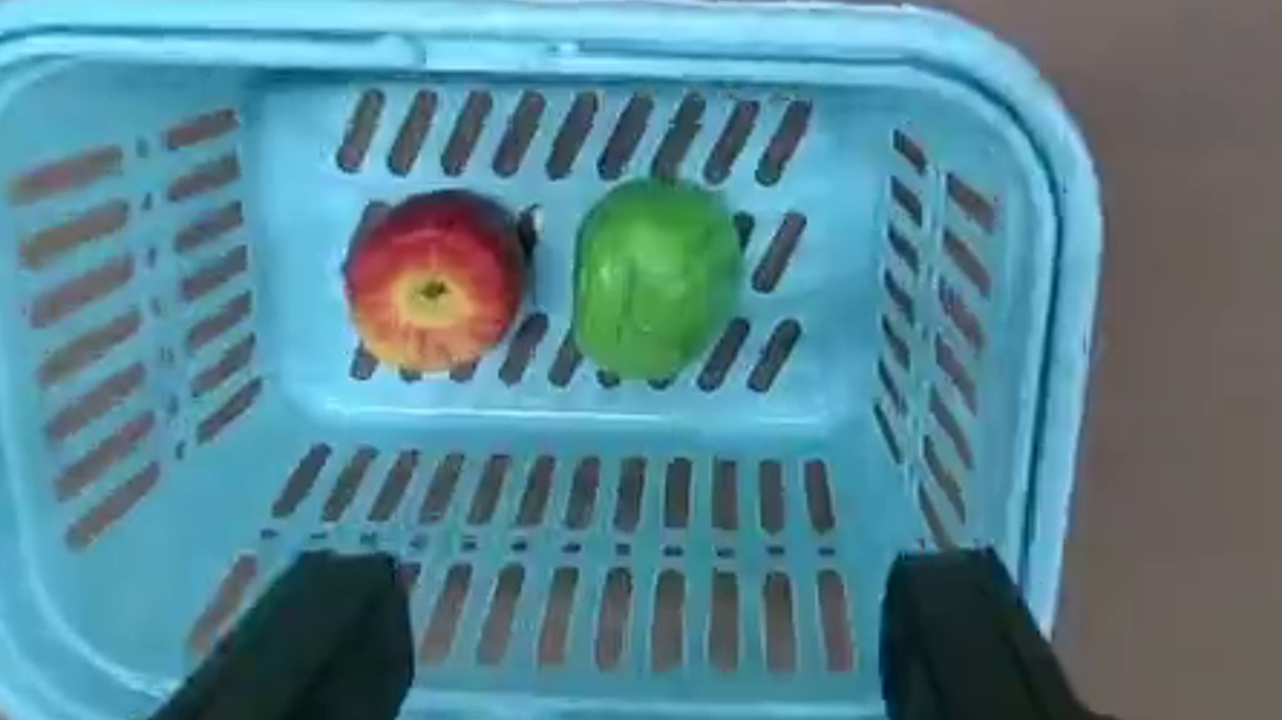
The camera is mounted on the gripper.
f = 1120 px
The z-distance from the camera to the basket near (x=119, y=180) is 36 cm.
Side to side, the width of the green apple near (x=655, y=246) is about 7 cm.
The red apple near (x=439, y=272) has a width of 6 cm.
